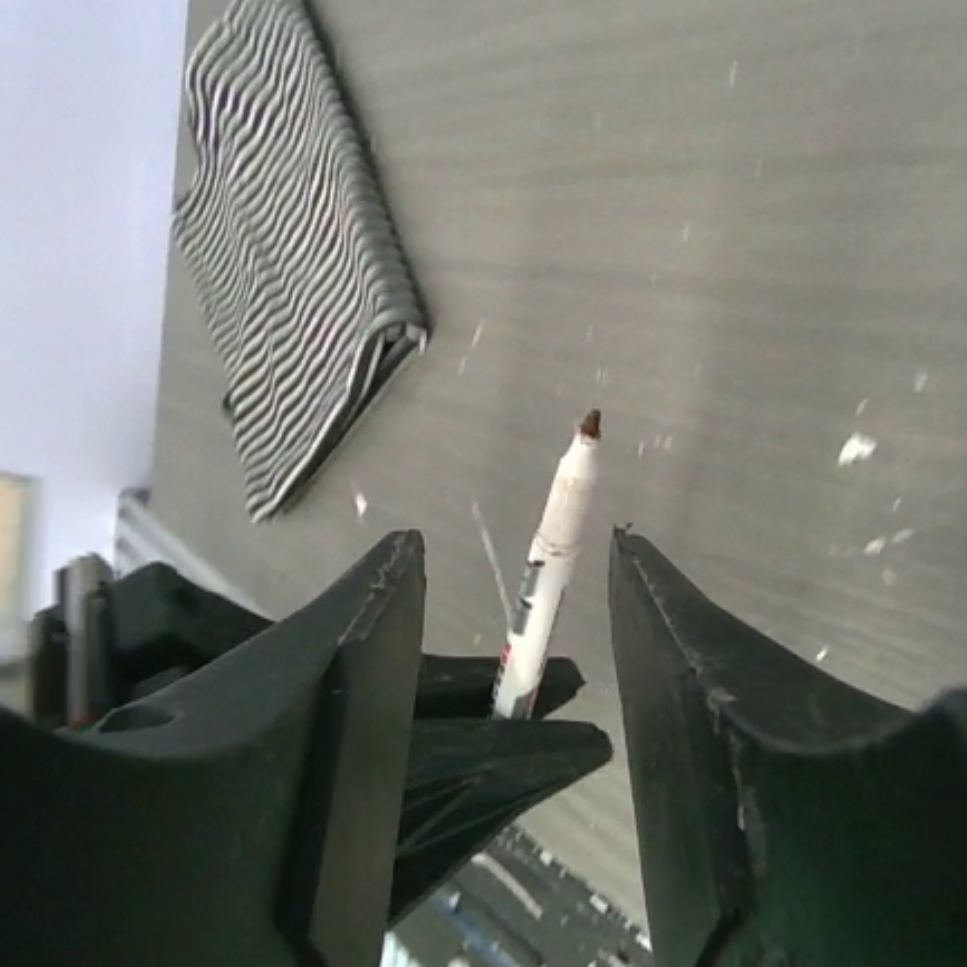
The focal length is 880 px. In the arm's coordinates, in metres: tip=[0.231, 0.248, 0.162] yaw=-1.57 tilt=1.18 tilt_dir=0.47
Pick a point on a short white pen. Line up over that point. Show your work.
Short white pen: at (561, 530)
Going straight down, the gripper lands at: (896, 536)
Gap right in the picture: about -0.014 m
Gap up in the picture: about 0.002 m
Picture right, in the arm's axes = (cos(yaw), sin(yaw)) = (cos(-1.57), sin(-1.57)) = (0.001, -1.000)
Picture up, in the arm's axes = (-sin(yaw), cos(yaw)) = (1.000, 0.001)
Move = gap right * picture right + gap up * picture up = -0.014 * (0.001, -1.000) + 0.002 * (1.000, 0.001) = (0.002, 0.014) m
New position = tip + move = (0.231, 0.248) + (0.002, 0.014) = (0.233, 0.262) m
Length of the move = sqrt(0.002^2 + 0.014^2) = 0.014 m
Lined up to begin with (within 0.02 m)? 0.014 < 0.02, so yes
